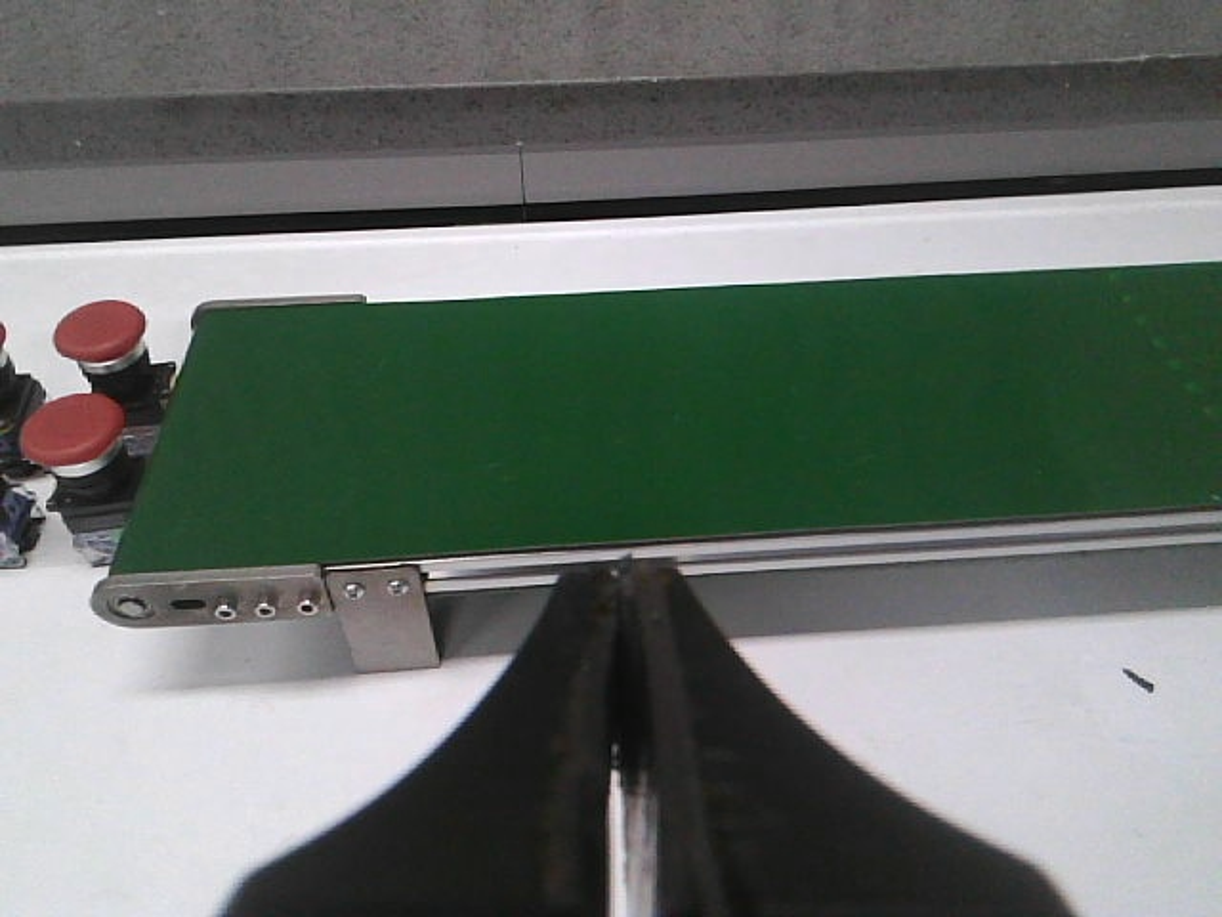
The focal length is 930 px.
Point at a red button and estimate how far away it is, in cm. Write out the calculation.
Position in the image: (100, 333)
Opposite edges: (56, 331), (144, 331)
Apparent size = 144 - 56 = 88 px
True size: about 3.7 cm
Distance = focal length * true size / apparent size = 930 * 3.7 / 88 = 39.1 cm
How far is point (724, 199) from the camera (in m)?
0.618
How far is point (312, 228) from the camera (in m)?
0.603
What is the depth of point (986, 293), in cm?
44.9
